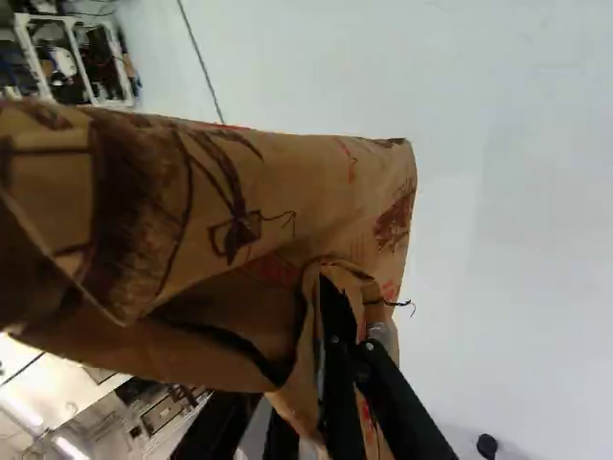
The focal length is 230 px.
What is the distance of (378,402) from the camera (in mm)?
103

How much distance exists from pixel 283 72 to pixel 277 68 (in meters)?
0.037

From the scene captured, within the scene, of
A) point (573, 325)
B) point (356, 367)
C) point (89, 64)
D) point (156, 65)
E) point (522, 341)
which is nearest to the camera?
point (356, 367)

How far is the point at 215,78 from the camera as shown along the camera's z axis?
1079 millimetres

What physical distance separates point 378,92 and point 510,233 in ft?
1.663

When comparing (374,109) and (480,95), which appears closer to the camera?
(480,95)

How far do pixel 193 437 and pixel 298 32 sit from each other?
0.969 m

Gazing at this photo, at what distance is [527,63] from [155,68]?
1.902 meters

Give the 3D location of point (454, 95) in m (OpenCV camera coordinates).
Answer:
(0.326, -0.338, 0.528)

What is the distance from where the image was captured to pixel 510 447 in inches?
31.64

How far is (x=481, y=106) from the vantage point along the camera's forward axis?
1.659 ft

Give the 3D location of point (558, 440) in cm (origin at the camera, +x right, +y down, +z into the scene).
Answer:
(77.9, 64.0, 67.4)

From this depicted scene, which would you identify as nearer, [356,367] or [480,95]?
[356,367]

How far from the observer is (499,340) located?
68.7 centimetres

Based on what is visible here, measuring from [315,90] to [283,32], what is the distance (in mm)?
221

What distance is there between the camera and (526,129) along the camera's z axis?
0.471 meters

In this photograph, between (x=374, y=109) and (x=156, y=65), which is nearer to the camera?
(x=374, y=109)

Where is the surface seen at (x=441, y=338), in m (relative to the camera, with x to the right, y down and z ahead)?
(0.457, 0.359, 0.824)

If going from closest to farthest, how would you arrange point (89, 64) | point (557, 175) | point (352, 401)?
point (352, 401), point (557, 175), point (89, 64)

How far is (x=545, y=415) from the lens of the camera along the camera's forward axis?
2.216 feet

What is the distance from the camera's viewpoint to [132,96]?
1.862 meters

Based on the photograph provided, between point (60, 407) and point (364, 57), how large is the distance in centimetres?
818.3

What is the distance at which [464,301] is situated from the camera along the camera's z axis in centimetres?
71.2
